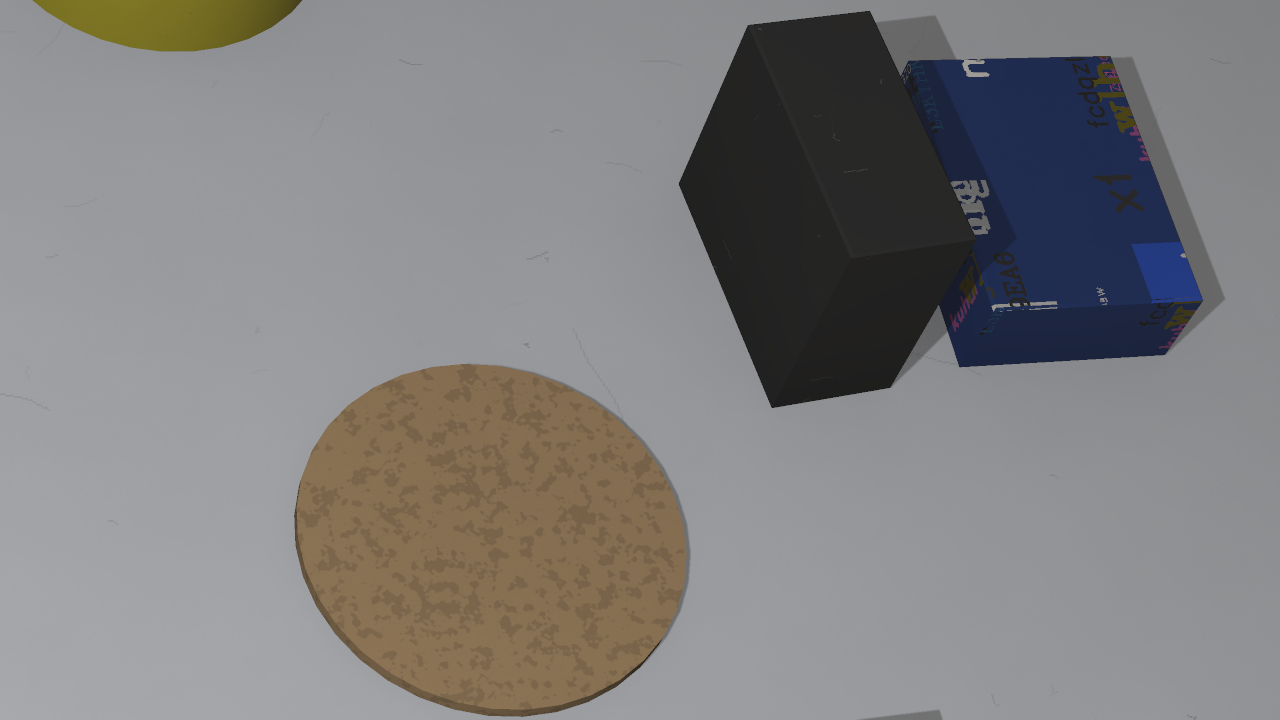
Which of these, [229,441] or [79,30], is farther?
[79,30]

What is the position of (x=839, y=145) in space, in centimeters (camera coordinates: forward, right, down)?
(81.1, 5.3, -5.7)

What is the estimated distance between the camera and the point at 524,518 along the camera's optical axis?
31.72 inches

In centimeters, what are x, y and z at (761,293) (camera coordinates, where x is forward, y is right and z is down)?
(84.5, 3.4, -1.8)

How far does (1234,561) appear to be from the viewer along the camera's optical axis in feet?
2.83

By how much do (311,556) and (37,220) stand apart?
4.92 inches

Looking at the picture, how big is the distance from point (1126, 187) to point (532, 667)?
239 mm

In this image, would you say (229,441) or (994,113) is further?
(994,113)

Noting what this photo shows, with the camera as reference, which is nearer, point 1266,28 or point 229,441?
point 229,441

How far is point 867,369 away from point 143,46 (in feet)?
0.73

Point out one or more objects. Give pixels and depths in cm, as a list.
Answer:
- coaster [490,540]: 79.9 cm

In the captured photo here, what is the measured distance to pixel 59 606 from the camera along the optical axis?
0.76 metres

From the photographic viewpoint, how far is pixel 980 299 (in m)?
0.86

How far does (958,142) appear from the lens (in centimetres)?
88.2

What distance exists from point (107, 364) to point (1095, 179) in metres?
0.29

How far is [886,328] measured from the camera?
832 mm

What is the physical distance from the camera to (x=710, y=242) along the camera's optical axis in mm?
871

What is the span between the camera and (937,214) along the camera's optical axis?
0.81 meters
